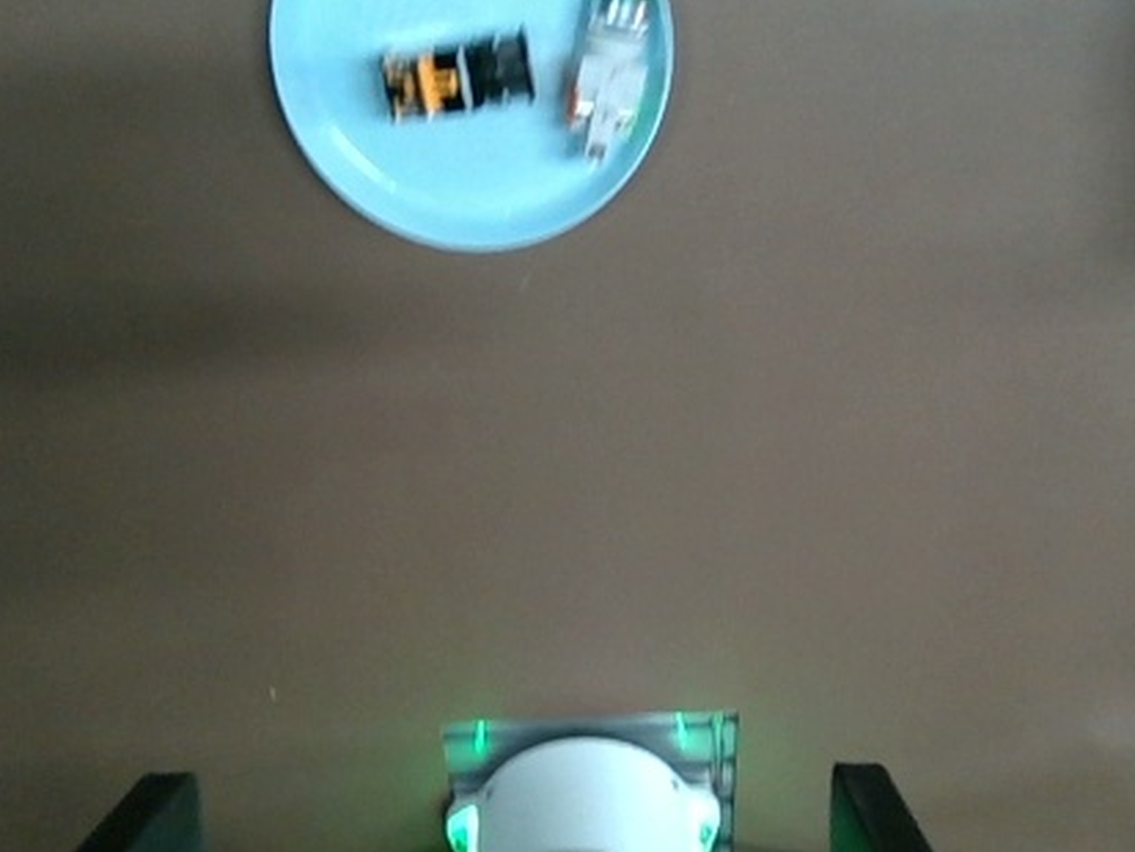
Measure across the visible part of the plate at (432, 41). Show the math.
True size ~ 18.6 cm
Edge pixels: (270, 41), (671, 41)
Size in the image = 671 - 270 = 401 px
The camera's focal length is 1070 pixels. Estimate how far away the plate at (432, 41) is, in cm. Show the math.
Distance from the camera = focal length * true size / size in the image = 1070 * 18.6 / 401 = 49.6 cm
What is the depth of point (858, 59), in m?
0.515
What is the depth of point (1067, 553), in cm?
65.7
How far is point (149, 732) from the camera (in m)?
0.702
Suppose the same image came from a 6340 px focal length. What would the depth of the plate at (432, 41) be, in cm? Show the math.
Distance from the camera = focal length * true size / size in the image = 6340 * 18.6 / 401 = 294.1 cm
